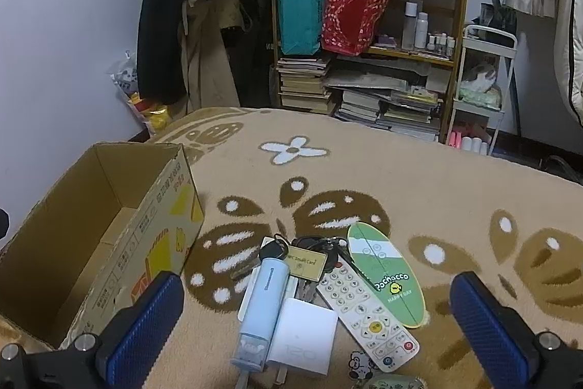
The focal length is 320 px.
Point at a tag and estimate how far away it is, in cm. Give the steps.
Location: (305, 264)
Endpoints: (284, 258), (323, 269)
Size in the image = sqrt((323 - 284)**2 + (269 - 258)**2) = 41 px
Physical size ~ 4.2 cm
Depth = focal length * physical size / size in the image = 320 * 4.2 / 41 = 32.8 cm
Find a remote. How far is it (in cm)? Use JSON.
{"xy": [384, 338], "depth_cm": 25.1}
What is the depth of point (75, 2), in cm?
76.6
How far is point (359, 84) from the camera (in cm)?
115.2
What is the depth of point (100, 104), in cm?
104.1
